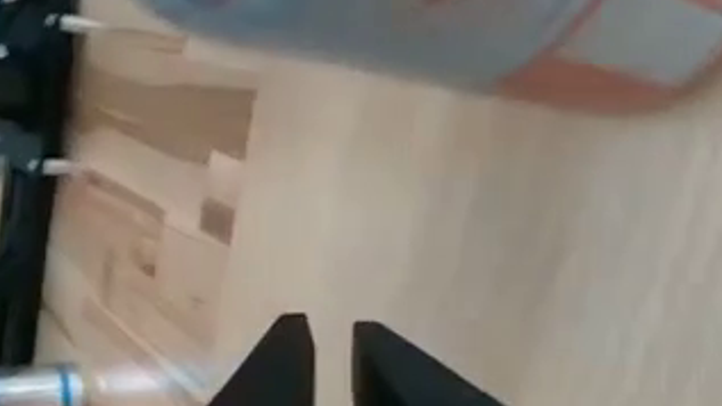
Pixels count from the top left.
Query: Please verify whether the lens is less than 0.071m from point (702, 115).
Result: no
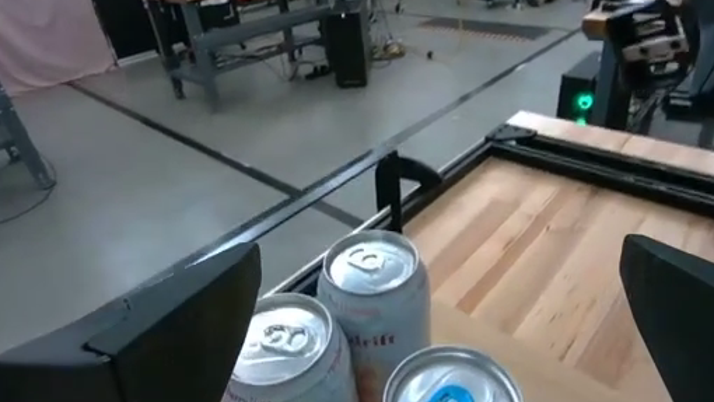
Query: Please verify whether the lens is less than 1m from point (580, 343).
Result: yes
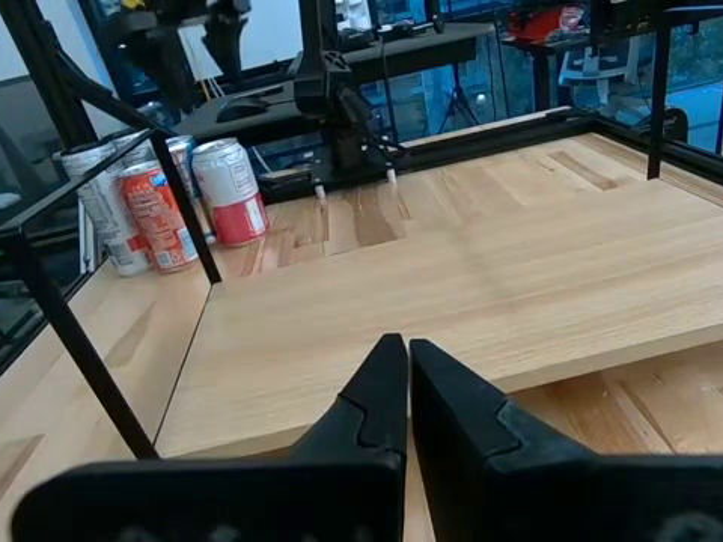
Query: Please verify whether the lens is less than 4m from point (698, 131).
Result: yes
